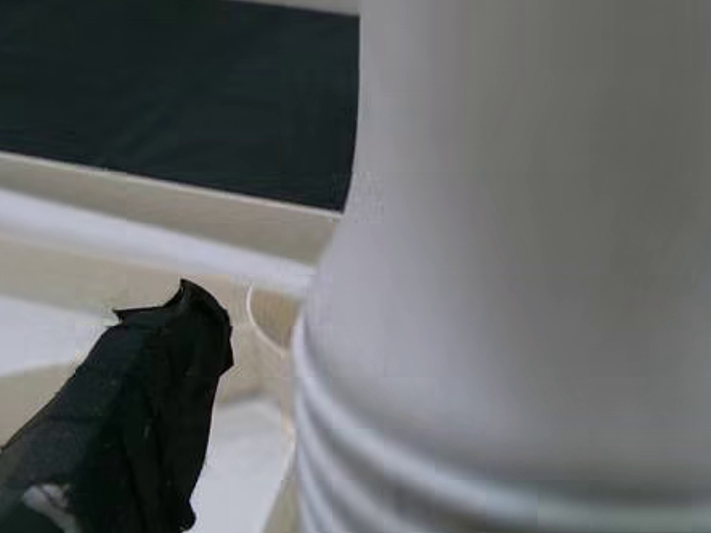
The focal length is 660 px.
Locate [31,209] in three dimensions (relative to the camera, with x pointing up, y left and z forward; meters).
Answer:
(0.023, 0.130, 0.268)

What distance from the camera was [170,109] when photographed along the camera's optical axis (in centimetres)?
43.7

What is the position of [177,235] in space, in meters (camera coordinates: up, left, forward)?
(0.012, 0.071, 0.267)

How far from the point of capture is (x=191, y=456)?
0.086 metres

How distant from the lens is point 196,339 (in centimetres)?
9.3

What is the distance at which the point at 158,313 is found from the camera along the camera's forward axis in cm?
8.8

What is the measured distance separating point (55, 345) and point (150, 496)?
20.6 cm

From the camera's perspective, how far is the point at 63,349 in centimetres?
25.7

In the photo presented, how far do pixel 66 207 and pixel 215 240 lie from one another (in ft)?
0.193

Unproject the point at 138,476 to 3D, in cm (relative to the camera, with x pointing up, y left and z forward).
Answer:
(-2.3, 2.3, 7.2)

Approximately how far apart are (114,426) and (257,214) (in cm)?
20.6

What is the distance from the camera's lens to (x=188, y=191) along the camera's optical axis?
0.861ft

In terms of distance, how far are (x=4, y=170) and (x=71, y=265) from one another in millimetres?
47

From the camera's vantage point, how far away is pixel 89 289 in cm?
27.1

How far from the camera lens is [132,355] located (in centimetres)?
7.6

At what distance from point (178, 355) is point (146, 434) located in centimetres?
1.4

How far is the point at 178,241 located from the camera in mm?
264
